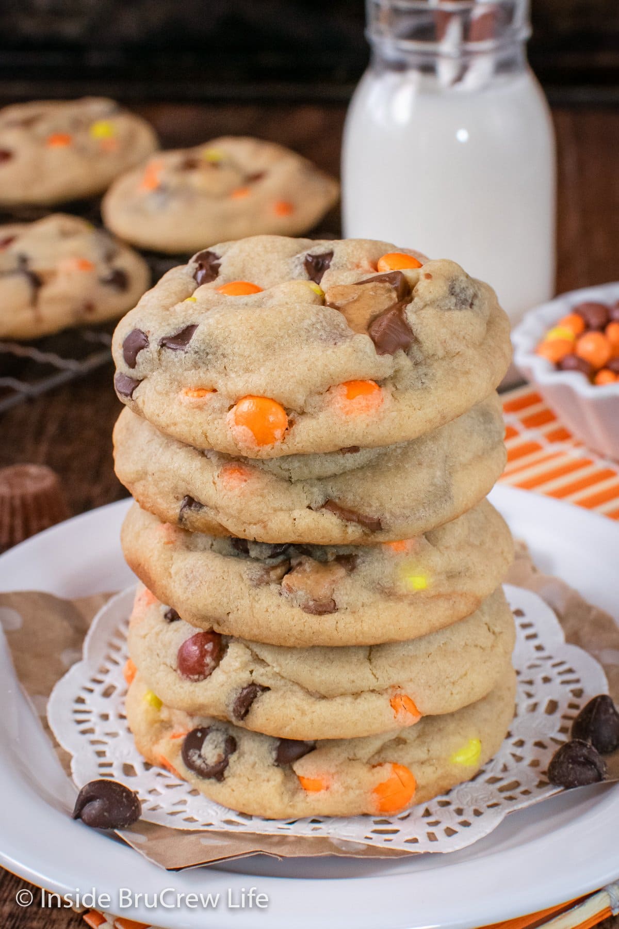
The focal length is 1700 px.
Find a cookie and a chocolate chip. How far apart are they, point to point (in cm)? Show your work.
Cookie: at (308, 348), depth ~ 33.7 cm
Chocolate chip: at (107, 804), depth ~ 35.1 cm
Gap in the image plane ~ 10.2 cm
Depth gap = 35.1 - 33.7 = 1.4 cm
Straight-line distance = sqrt(gap in the image plane**2 + depth gap**2) = sqrt(10.2**2 + 1.4**2) = 10.3 cm
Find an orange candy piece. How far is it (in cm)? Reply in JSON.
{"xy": [260, 419], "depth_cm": 33.2}
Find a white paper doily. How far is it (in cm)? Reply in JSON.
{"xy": [405, 831], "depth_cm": 35.9}
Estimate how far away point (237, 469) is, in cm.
34.7
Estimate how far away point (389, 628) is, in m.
0.354
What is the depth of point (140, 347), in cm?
34.8
